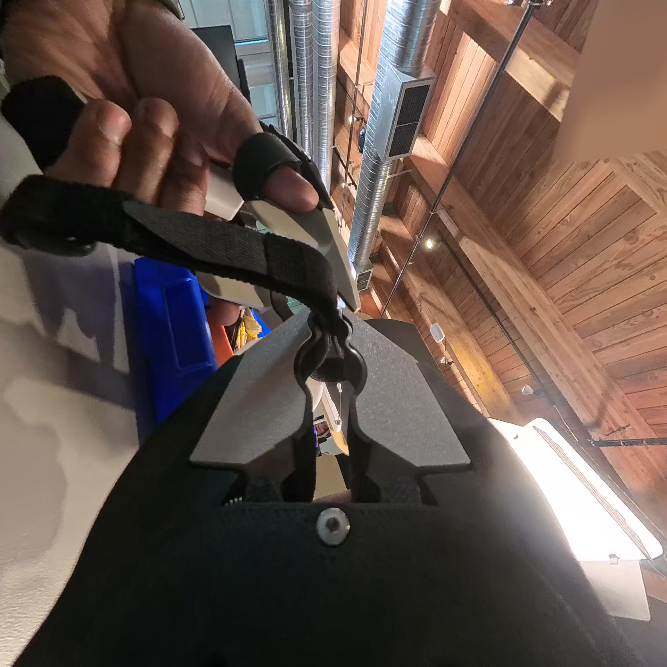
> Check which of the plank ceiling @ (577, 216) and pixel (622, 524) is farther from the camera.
the plank ceiling @ (577, 216)
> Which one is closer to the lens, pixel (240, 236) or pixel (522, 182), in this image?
pixel (240, 236)
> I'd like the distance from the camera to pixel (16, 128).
about 0.12 meters
